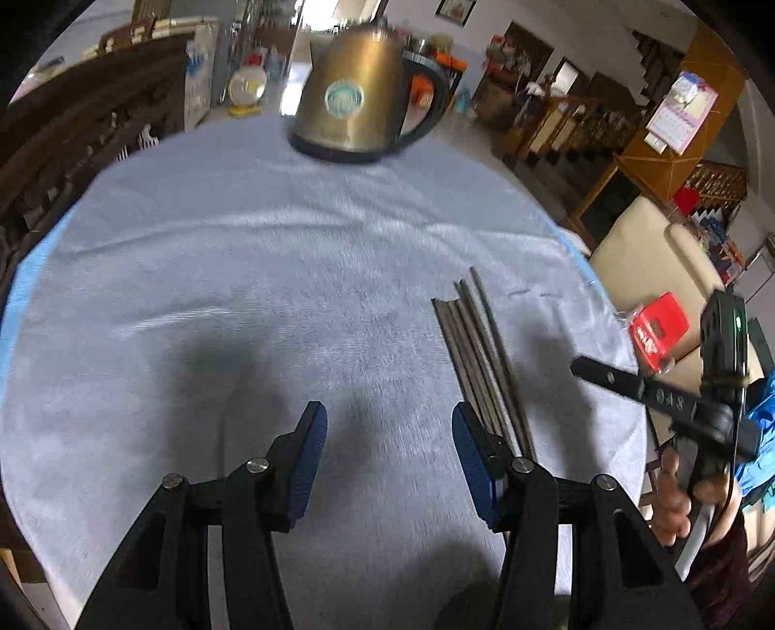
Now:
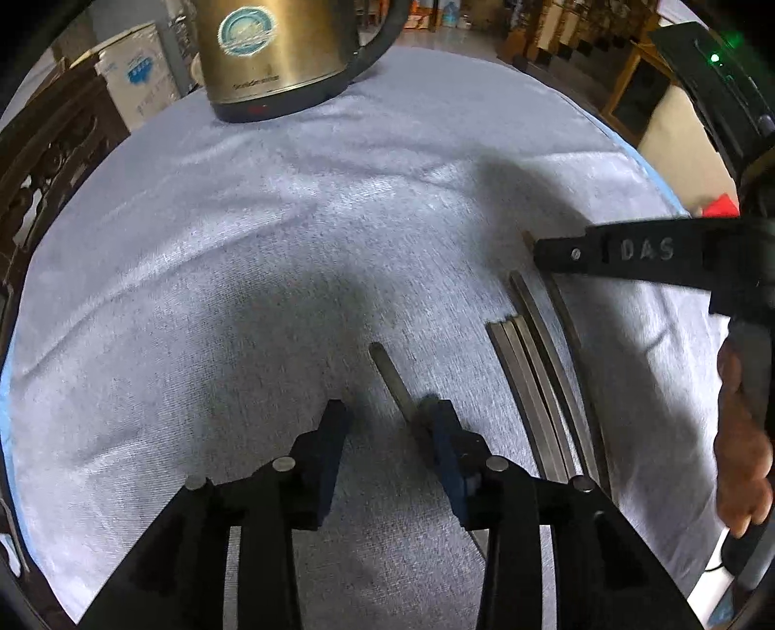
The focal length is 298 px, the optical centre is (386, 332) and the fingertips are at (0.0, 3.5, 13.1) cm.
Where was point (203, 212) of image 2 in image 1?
[293, 203]
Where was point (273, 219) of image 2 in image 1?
[336, 223]
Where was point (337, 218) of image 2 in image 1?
[373, 234]
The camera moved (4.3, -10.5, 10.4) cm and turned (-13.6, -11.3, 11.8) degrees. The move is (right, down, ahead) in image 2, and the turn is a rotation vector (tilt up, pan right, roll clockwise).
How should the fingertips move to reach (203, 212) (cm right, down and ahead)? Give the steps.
In image 1: (293, 203)
Lens distortion: too large to triangulate
Estimated depth ≈ 16.4 cm
Right of the camera ≈ -12.6 cm
Down from the camera ≈ -8.3 cm
From the fingertips = (right, down, depth) − fingertips = (-12.6, -8.3, 16.4) − (0.0, 3.5, 13.1) = (-12.6, -11.8, 3.3) cm
Is that point where the fingertips would close? no
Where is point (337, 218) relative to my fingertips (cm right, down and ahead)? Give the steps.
In image 1: (373, 234)
Lens distortion: small
Without the rotation = (373, 234) rotated by (13.6, 11.3, -11.8) degrees = (404, 146)
Disparity in y = 146 − 218 = -72 px
Pixels from centre = 146 − 332 = -186 px
Depth = (focal length × move down − pixels from centre × move ahead) / disparity = (298 × (-10.5) − (-186) × 10.4) / (-72) = (-3129 − (-1934.4)) / (-72) = -1194.6 / (-72) = 16.6 cm
Right of the camera ≈ -3.0 cm
Down from the camera ≈ -6.8 cm
From the fingertips = (right, down, depth) − fingertips = (-3.0, -6.8, 16.6) − (0.0, 3.5, 13.1) = (-3.0, -10.3, 3.5) cm
Is that point where the fingertips would close? no
